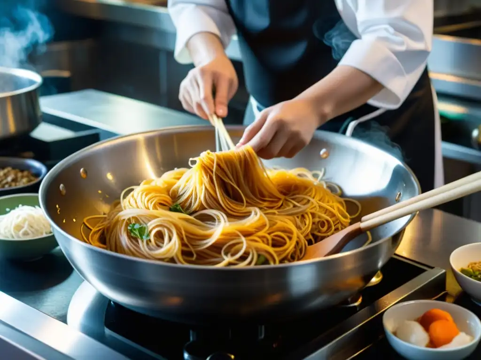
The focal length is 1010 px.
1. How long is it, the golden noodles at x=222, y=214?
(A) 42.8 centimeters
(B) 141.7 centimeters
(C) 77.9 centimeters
A
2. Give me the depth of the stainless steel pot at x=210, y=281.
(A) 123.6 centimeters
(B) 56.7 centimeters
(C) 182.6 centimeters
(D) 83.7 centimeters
A
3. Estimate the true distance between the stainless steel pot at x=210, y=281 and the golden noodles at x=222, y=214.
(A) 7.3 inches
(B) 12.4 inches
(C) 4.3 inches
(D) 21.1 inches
B
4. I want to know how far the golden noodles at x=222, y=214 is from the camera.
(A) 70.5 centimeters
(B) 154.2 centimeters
B
